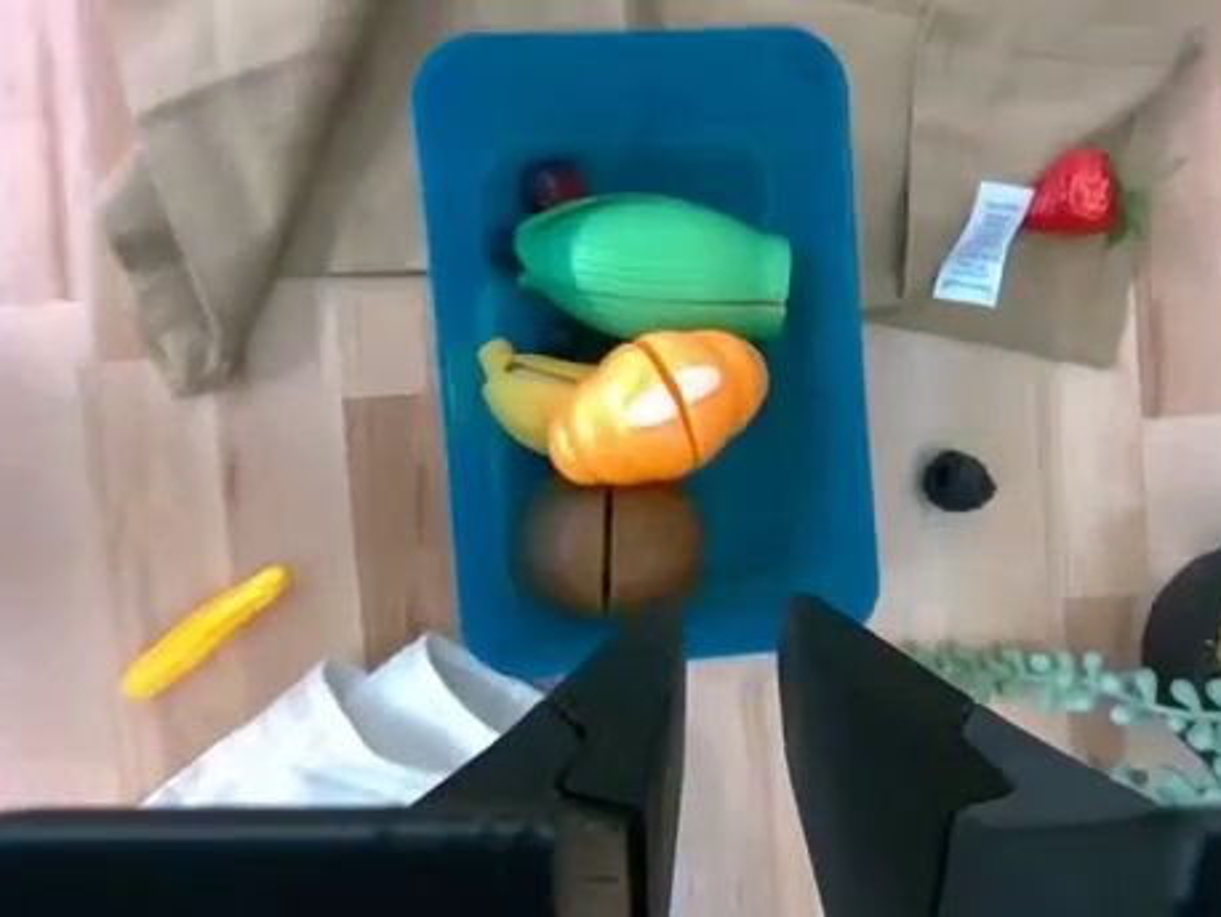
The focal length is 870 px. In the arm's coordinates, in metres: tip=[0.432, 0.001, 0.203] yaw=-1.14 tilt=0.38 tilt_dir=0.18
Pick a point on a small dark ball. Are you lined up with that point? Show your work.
Small dark ball: pixel (961, 489)
Where the gripper would land: (649, 555)
Offset right in the image ≈ 0.119 m
Offset up in the image ≈ 0.021 m
Image right, in the arm's axes = (cos(yaw), sin(yaw)) = (cos(-1.14), sin(-1.14)) = (0.418, -0.909)
Image up, in the arm's axes = (-sin(yaw), cos(yaw)) = (0.909, 0.418)
Move = offset right · image right + offset up · image up = 0.119 · (0.418, -0.909) + 0.021 · (0.909, 0.418) = (0.069, -0.099) m
New position = tip + move = (0.432, 0.001) + (0.069, -0.099) = (0.501, -0.098) m
Length of the move = √(0.069² + (-0.099)²) = 0.121 m
Lined up (within 0.02 m)? 0.121 ≥ 0.02, so no
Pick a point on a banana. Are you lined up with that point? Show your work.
Banana: pixel (529, 382)
Where the gripper would land: (649, 555)
Offset right in the image ≈ -0.038 m
Offset up in the image ≈ 0.056 m
Image right, in the arm's axes = (cos(yaw), sin(yaw)) = (cos(-1.14), sin(-1.14)) = (0.418, -0.909)
Image up, in the arm's axes = (-sin(yaw), cos(yaw)) = (0.909, 0.418)
Move = offset right · image right + offset up · image up = -0.038 · (0.418, -0.909) + 0.056 · (0.909, 0.418) = (0.035, 0.058) m
New position = tip + move = (0.432, 0.001) + (0.035, 0.058) = (0.467, 0.059) m
Length of the move = √(0.035² + 0.058²) = 0.068 m
Lined up (within 0.02 m)? 0.068 ≥ 0.02, so no
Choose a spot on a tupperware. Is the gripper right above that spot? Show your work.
Tupperware: pixel (694, 115)
Where the gripper would land: (649, 555)
Offset right in the image ≈ 0.015 m
Offset up in the image ≈ 0.144 m
Image right, in the arm's axes = (cos(yaw), sin(yaw)) = (cos(-1.14), sin(-1.14)) = (0.418, -0.909)
Image up, in the arm's axes = (-sin(yaw), cos(yaw)) = (0.909, 0.418)
Move = offset right · image right + offset up · image up = 0.015 · (0.418, -0.909) + 0.144 · (0.909, 0.418) = (0.137, 0.047) m
New position = tip + move = (0.432, 0.001) + (0.137, 0.047) = (0.569, 0.048) m
Length of the move = √(0.137² + 0.047²) = 0.145 m
Lined up (within 0.02 m)? 0.145 ≥ 0.02, so no
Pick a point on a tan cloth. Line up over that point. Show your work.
Tan cloth: pixel (267, 177)
Where the gripper would land: (649, 555)
Offset right in the image ≈ -0.127 m
Offset up in the image ≈ 0.128 m
Image right, in the arm's axes = (cos(yaw), sin(yaw)) = (cos(-1.14), sin(-1.14)) = (0.418, -0.909)
Image up, in the arm's axes = (-sin(yaw), cos(yaw)) = (0.909, 0.418)
Move = offset right · image right + offset up · image up = -0.127 · (0.418, -0.909) + 0.128 · (0.909, 0.418) = (0.063, 0.169) m
New position = tip + move = (0.432, 0.001) + (0.063, 0.169) = (0.495, 0.170) m
Length of the move = √(0.063² + 0.169²) = 0.180 m
Lined up already (within 0.02 m)? 0.180 ≥ 0.02, so no
